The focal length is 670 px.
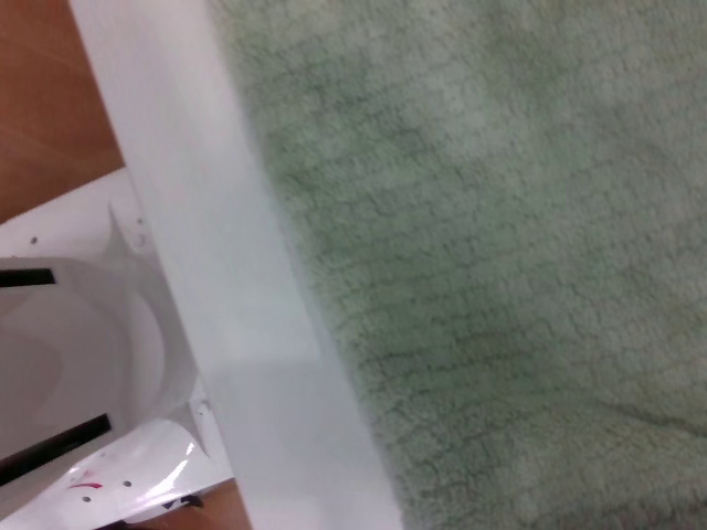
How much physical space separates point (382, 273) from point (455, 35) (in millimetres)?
87

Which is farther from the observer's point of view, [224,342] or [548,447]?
[224,342]

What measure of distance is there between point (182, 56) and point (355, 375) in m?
0.140

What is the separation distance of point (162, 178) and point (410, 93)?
10.3 centimetres

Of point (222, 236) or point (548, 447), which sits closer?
point (548, 447)

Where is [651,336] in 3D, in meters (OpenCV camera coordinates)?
(0.098, 0.024, 0.229)

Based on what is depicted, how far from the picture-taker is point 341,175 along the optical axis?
24.3 centimetres

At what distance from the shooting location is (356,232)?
0.795 ft

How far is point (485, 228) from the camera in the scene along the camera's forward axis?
23.7 cm

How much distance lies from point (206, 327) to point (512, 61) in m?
0.151

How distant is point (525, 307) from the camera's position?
23.5 centimetres

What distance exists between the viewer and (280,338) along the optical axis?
10.19 inches

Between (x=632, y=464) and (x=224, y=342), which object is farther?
(x=224, y=342)

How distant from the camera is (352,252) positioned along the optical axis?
24.3 cm

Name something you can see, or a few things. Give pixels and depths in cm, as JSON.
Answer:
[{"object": "towel", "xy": [497, 221], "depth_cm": 23.6}, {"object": "wooden floor", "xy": [44, 110], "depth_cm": 70.2}]

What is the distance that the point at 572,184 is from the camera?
232 millimetres

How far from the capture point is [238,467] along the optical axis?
264mm

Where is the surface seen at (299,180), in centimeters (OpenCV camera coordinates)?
(-2.3, -3.2, 24.9)
